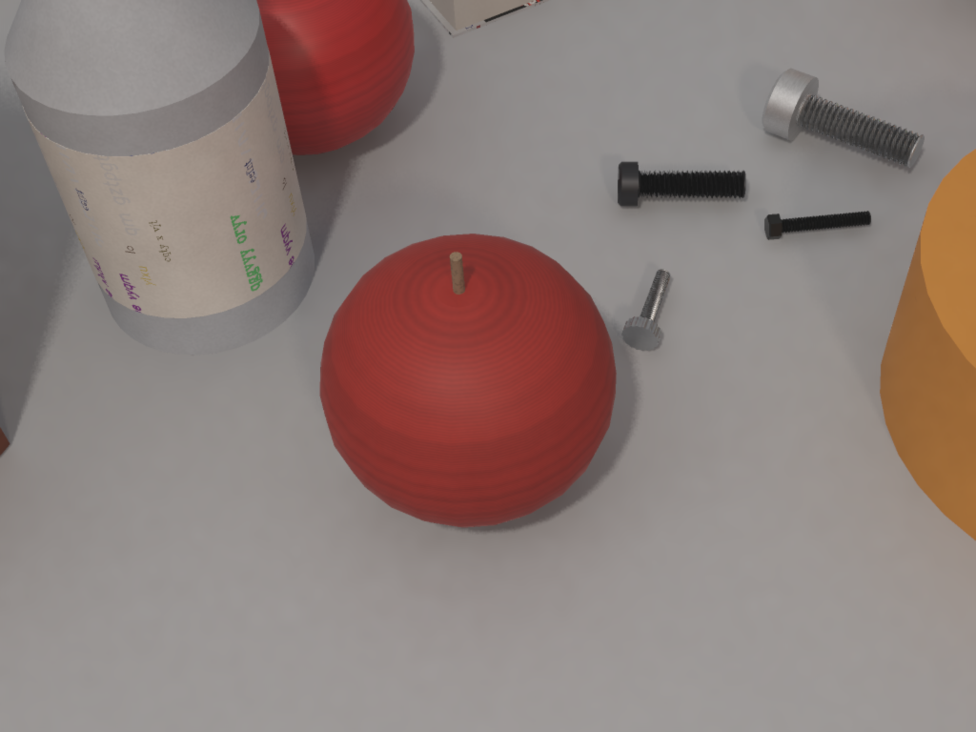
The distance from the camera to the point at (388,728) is 278mm.
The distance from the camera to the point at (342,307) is 286mm.
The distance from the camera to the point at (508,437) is 266mm.
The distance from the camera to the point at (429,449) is 267mm.
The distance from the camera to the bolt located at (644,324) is 330mm.
